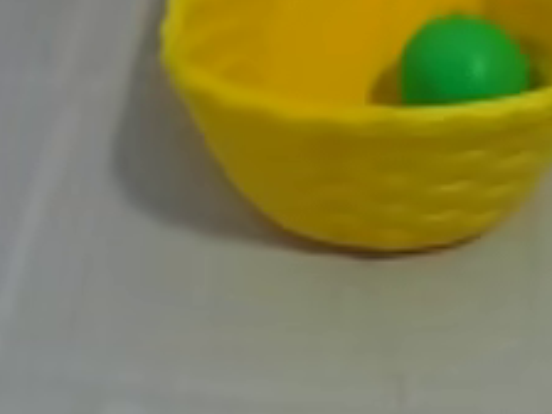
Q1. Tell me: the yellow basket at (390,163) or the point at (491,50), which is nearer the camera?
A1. the yellow basket at (390,163)

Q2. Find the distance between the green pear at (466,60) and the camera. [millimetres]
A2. 440 mm

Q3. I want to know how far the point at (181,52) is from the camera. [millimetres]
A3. 382 mm

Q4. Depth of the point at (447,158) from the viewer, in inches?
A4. 14.8 in

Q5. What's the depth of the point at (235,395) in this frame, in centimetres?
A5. 42.8 cm

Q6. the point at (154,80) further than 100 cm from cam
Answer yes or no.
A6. no

